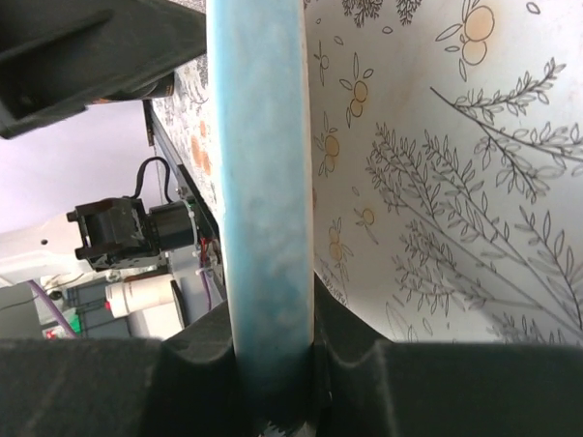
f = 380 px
i need the depth for point (109, 105)
[millimeters] -> around 672 millimeters
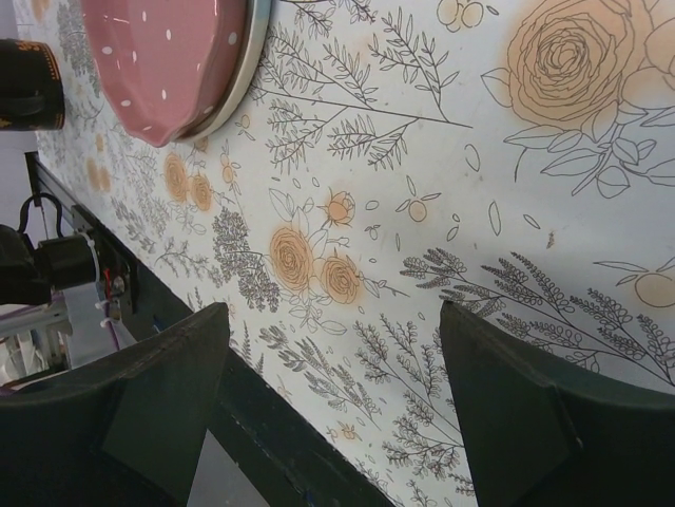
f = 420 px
i need the depth for point (98, 94)
[millimeters] -> around 412 millimeters
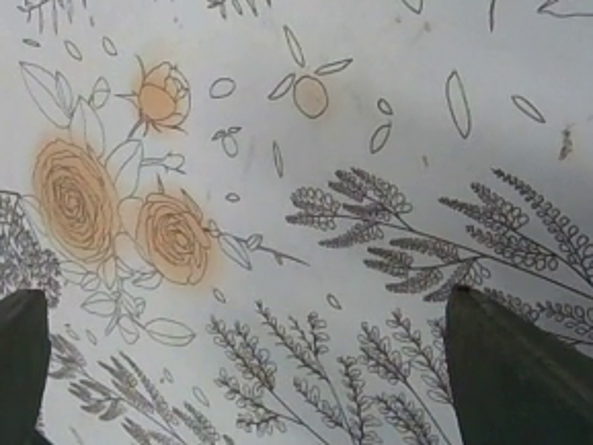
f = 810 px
i need the depth for point (534, 351)
[millimeters] -> around 110 millimeters
